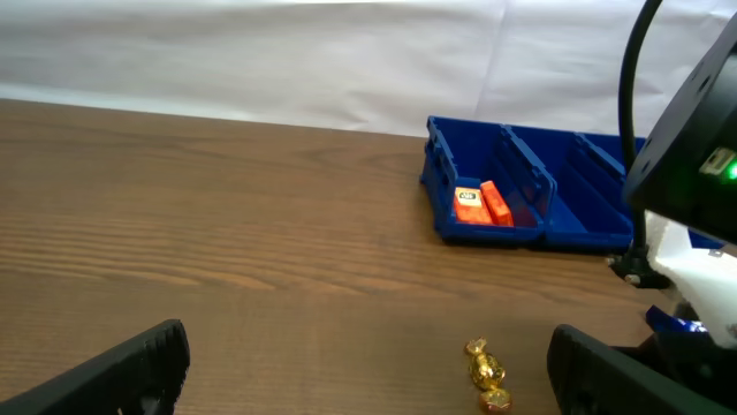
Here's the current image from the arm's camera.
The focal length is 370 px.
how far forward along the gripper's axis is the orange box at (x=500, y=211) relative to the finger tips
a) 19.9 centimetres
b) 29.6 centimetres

b

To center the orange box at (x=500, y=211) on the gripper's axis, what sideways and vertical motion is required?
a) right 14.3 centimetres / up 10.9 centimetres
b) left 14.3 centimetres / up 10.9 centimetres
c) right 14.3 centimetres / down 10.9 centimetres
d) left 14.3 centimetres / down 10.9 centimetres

c

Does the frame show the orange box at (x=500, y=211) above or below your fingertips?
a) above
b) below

a

